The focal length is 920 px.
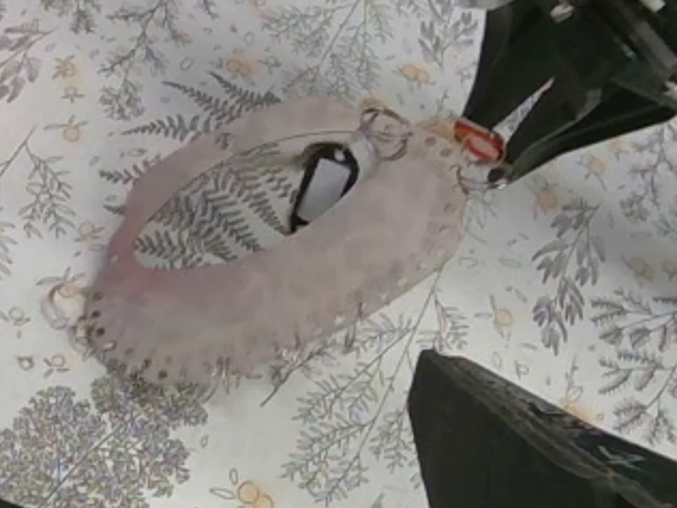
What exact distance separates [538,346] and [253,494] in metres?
0.17

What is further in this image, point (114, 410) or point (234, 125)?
point (234, 125)

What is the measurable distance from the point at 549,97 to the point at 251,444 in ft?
0.61

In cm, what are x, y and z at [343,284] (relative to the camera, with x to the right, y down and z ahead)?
(0.0, 1.2, 37.9)

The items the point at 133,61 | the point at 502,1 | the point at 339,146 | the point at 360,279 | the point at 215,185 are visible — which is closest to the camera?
the point at 502,1

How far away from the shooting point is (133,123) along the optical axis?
46.5 centimetres

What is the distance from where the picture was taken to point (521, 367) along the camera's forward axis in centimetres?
47.7

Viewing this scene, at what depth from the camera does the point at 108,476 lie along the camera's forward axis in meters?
0.37

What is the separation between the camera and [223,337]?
0.38 m

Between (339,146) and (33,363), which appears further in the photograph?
(339,146)

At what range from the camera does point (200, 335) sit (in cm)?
38.6

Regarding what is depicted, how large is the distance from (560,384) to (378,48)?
8.61 inches

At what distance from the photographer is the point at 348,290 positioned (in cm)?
37.8

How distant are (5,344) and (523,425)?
0.31 meters

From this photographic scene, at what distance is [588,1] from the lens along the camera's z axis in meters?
0.31

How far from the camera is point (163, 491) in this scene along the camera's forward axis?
0.38 m

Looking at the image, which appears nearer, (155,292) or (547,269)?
(155,292)

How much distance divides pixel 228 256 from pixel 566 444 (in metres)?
0.35

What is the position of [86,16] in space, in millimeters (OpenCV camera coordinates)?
(-138, -131, 491)

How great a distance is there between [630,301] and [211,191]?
236mm

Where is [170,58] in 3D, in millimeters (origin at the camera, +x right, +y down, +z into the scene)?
(-93, -106, 496)

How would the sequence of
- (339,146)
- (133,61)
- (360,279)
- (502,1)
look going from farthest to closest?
(133,61) → (339,146) → (360,279) → (502,1)

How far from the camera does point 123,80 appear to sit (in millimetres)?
477
